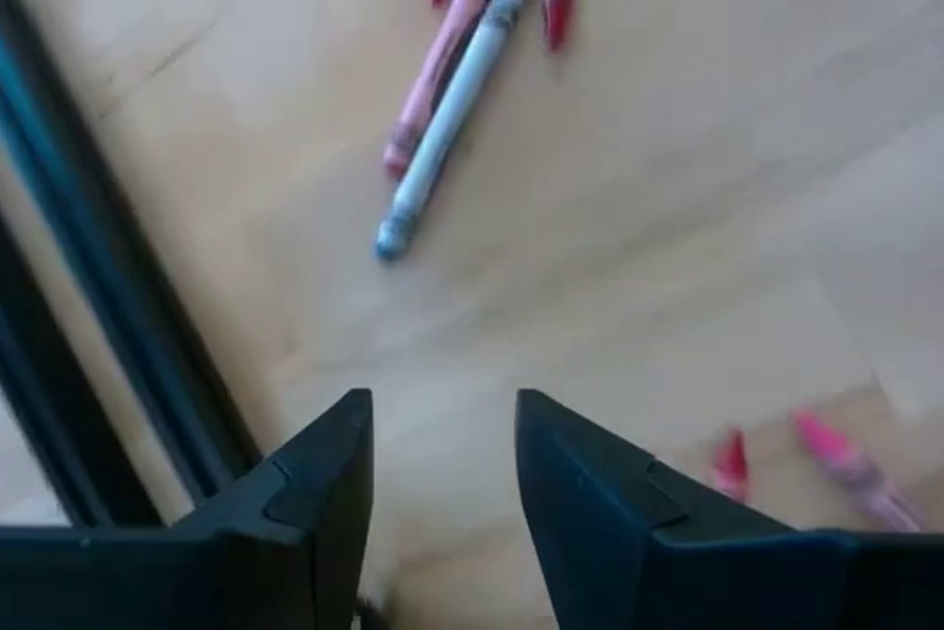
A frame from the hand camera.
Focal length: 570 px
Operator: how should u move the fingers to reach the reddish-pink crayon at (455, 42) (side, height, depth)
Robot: Right by 5 mm, up by 74 mm, forward by 79 mm
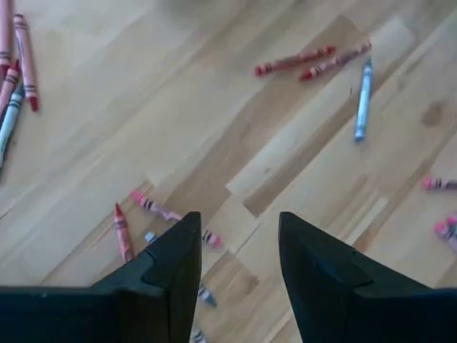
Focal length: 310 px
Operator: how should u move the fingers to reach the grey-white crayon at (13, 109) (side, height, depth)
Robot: Left by 191 mm, up by 17 mm, forward by 179 mm
